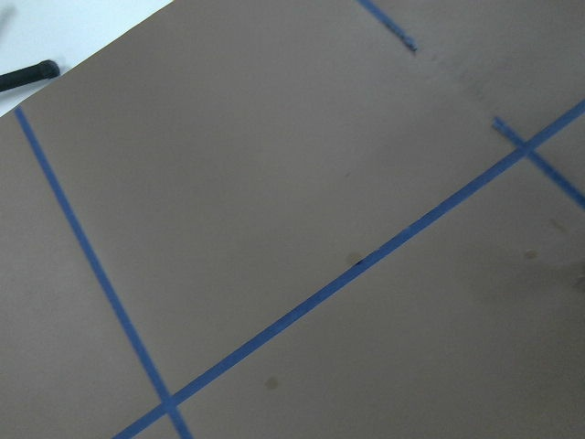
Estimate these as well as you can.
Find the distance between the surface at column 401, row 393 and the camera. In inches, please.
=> 13.8 inches
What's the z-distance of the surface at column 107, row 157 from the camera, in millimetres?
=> 472 millimetres
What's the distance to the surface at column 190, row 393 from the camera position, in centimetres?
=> 37.8 centimetres
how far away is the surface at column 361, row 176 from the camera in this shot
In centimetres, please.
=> 41.4 centimetres
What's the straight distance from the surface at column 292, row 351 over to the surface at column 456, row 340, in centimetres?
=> 13.9 centimetres
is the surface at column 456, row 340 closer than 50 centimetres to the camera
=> Yes
